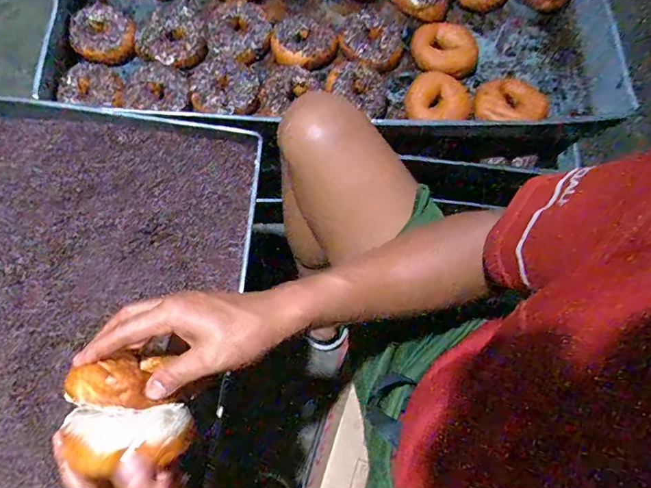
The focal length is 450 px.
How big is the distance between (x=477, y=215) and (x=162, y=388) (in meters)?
0.320

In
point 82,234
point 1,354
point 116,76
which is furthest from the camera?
point 116,76

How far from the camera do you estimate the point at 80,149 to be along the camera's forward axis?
0.559 m

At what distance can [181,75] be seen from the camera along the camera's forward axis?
64.3 cm

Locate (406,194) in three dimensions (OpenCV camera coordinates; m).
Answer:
(0.096, -0.061, 0.548)

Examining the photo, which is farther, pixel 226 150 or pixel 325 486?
pixel 325 486

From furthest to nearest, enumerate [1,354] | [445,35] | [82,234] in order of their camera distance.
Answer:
[445,35] → [82,234] → [1,354]

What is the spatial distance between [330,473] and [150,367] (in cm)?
38.3

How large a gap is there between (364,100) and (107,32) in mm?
398

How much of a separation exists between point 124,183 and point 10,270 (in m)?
0.164

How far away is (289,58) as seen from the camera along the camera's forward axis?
676 mm

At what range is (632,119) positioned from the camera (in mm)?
639

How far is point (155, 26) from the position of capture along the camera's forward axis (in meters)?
0.671

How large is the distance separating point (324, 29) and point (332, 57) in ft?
0.184

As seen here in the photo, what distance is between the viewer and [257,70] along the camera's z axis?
668mm

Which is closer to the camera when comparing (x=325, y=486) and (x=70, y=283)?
(x=70, y=283)

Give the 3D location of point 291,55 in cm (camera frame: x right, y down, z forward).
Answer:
(-5.4, -28.8, 67.7)

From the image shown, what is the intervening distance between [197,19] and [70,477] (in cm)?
64.3

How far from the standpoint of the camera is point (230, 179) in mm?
551

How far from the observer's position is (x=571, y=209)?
0.336 metres

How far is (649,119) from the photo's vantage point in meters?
0.637

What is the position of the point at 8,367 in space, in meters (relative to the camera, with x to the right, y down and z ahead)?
(-0.345, 0.134, 0.467)

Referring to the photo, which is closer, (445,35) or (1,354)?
(1,354)
